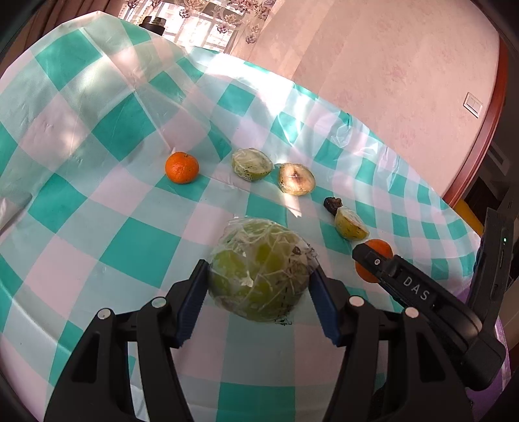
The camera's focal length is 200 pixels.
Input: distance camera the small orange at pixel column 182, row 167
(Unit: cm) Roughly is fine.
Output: Somewhere near 21cm.
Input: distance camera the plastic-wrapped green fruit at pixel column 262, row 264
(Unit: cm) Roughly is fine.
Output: Somewhere near 9cm.
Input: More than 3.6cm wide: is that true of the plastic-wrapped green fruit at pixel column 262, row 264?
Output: yes
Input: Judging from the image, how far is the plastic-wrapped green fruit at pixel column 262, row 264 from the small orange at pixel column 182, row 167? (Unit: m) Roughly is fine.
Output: It's about 0.17m.
